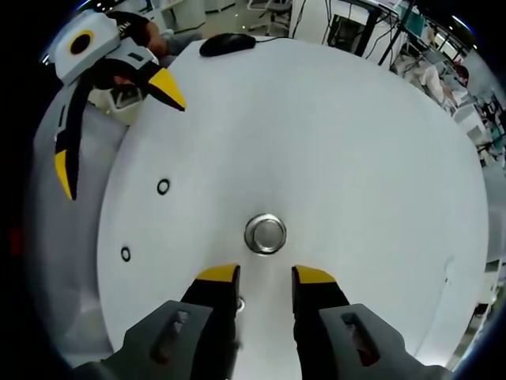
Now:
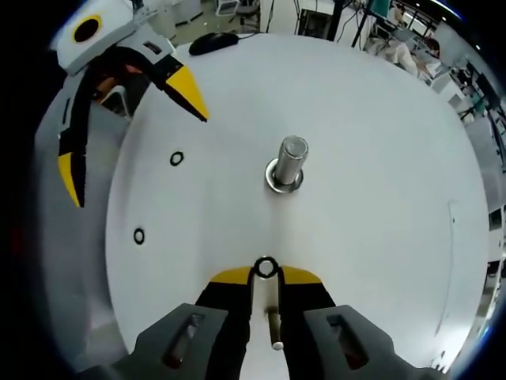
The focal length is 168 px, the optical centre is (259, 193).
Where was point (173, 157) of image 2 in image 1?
[160, 185]
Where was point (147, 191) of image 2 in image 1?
[135, 212]
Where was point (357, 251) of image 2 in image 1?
hidden
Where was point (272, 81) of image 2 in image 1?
[282, 101]
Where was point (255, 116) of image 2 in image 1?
[253, 148]
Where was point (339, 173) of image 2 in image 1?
[334, 231]
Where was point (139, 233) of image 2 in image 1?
[126, 252]
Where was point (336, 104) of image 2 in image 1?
[352, 140]
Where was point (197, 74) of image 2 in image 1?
[202, 81]
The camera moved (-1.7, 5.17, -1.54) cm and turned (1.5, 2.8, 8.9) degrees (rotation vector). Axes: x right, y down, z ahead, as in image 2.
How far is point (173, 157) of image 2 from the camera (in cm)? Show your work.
Match in image 1: (160, 185)
Lens distortion: too large to triangulate
Estimated depth ≈ 17.4 cm
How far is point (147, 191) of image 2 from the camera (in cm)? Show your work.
Match in image 1: (135, 212)
Lens distortion: too large to triangulate
Estimated depth ≈ 16.4 cm
